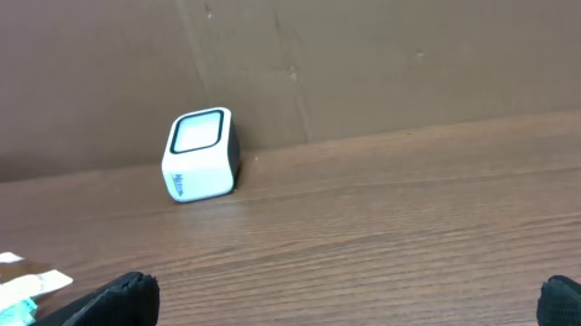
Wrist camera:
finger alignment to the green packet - 28.7cm to the left and 20.1cm down
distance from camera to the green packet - 33.8cm
